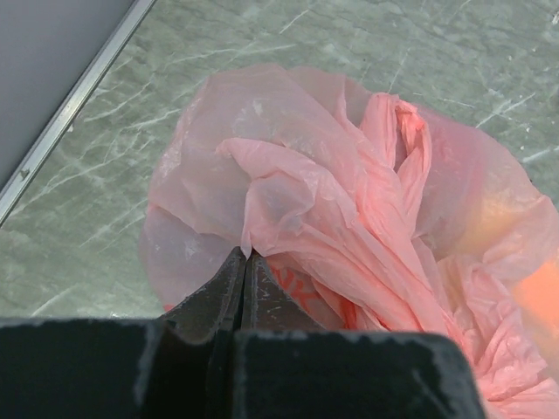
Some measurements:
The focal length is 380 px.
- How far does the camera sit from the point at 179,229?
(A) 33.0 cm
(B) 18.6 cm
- B
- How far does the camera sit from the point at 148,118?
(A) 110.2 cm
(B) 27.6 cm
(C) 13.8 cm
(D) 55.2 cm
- B
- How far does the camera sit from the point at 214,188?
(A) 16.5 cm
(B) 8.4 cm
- A
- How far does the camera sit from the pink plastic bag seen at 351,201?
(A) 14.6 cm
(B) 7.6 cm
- A
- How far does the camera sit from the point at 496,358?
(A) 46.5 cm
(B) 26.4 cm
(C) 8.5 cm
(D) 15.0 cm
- D
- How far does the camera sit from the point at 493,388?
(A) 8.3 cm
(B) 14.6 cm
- B
